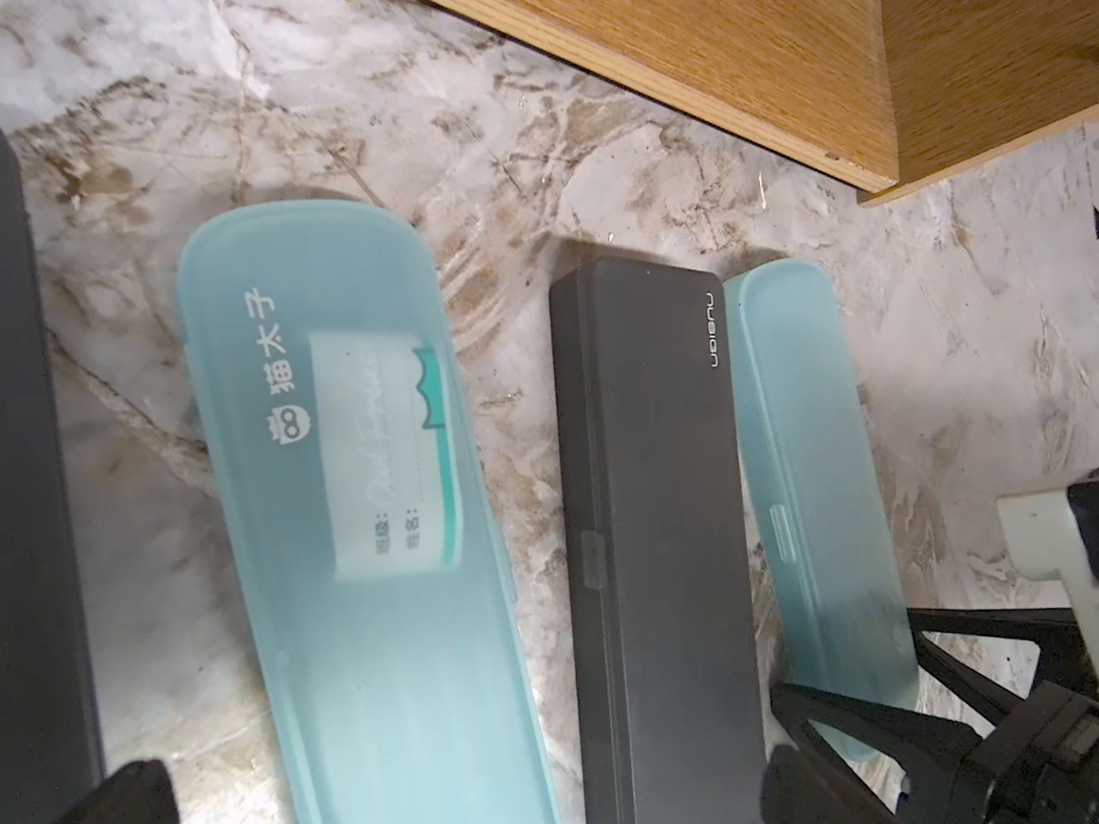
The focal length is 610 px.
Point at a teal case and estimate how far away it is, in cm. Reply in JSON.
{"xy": [374, 567], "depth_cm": 16.7}
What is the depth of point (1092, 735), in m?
0.21
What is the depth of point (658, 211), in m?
0.26
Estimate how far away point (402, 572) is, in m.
0.17
